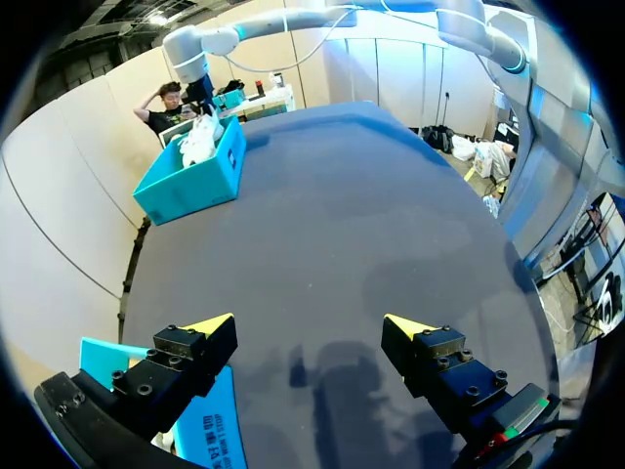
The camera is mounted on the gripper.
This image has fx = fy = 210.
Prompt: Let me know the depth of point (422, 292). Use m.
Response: Approximately 0.306 metres

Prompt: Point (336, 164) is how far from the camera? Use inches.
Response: Approximately 21.8 inches

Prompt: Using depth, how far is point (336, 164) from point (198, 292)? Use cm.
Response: Approximately 47.7 centimetres

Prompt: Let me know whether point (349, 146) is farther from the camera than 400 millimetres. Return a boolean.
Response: True

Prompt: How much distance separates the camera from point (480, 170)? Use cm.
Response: Approximately 153.8 centimetres

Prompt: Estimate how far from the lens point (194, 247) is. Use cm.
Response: Approximately 44.1 centimetres

